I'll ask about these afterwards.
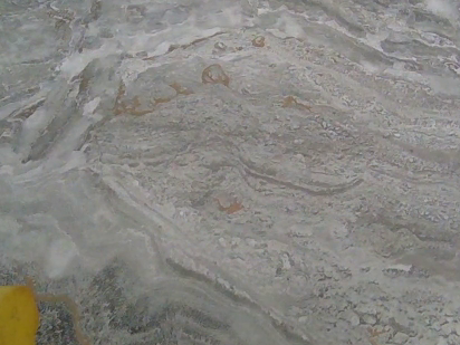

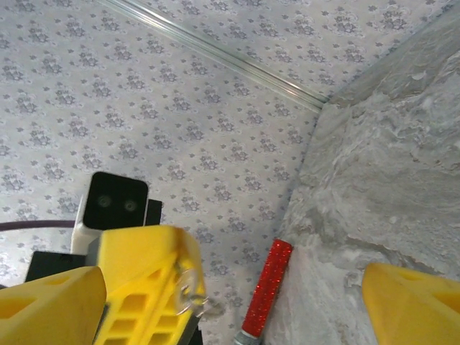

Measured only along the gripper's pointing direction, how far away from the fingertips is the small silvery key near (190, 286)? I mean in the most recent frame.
0.7 inches
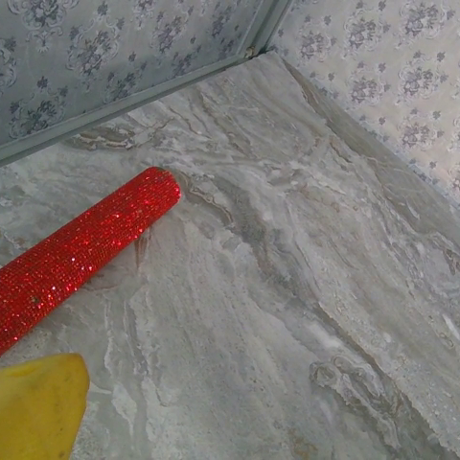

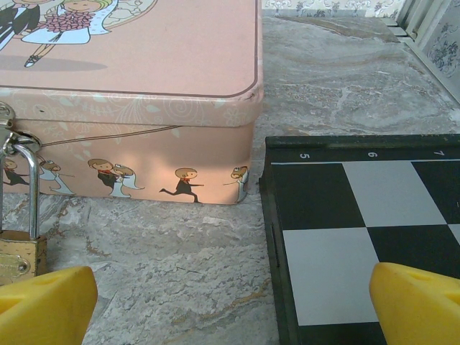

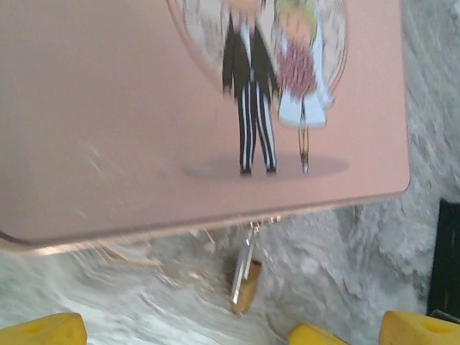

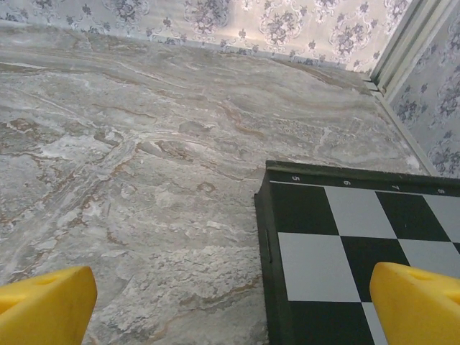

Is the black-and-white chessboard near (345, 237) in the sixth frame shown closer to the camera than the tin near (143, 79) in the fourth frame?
no
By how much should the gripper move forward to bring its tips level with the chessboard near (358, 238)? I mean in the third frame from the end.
1.3 inches
